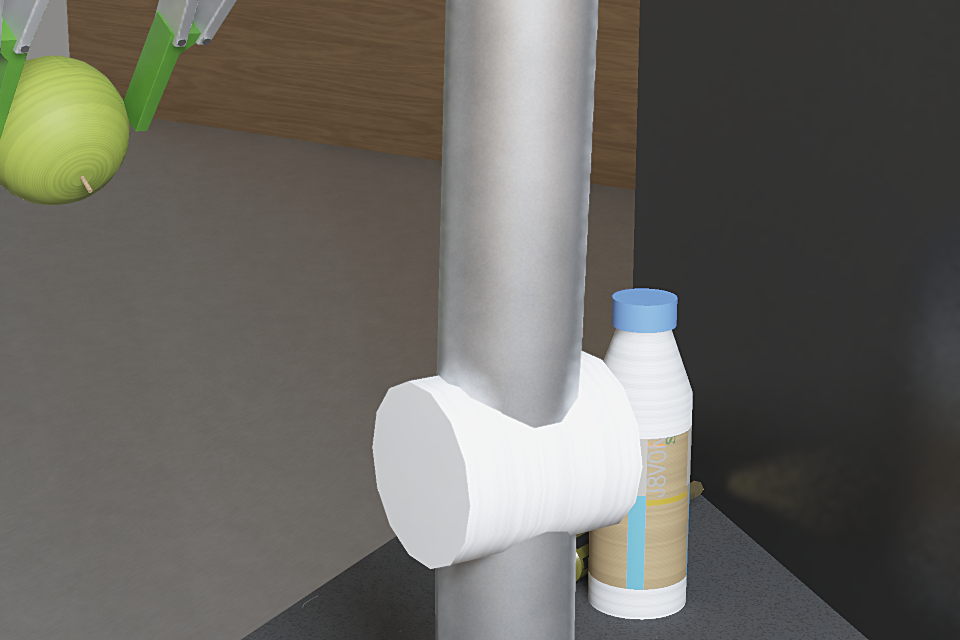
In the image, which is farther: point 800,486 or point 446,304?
point 800,486

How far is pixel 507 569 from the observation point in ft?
2.31

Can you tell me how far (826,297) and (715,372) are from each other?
142mm

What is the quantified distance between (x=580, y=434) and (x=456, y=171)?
0.10 metres

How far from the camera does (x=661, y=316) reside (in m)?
0.92

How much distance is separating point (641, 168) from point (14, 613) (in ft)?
6.20

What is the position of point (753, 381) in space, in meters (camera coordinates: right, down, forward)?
(0.140, 0.031, 1.027)

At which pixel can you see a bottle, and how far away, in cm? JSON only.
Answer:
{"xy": [658, 520], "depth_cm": 93.5}

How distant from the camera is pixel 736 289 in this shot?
1.04 m

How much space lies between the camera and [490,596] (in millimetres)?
707

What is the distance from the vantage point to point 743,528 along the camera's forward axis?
3.457 ft

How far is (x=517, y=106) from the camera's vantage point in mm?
652

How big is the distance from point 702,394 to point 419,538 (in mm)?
412

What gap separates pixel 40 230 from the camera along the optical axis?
16.410ft

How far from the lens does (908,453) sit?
0.88m

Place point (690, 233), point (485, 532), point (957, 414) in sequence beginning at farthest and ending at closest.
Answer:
point (690, 233) > point (957, 414) > point (485, 532)

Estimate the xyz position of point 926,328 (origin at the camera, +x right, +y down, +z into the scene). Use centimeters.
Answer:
(18.9, 0.4, 85.3)

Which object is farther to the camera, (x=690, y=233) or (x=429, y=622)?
(x=690, y=233)
